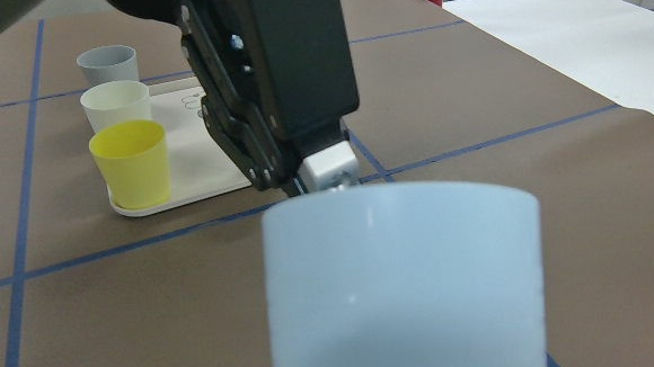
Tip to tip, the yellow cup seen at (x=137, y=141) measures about 9.9cm.
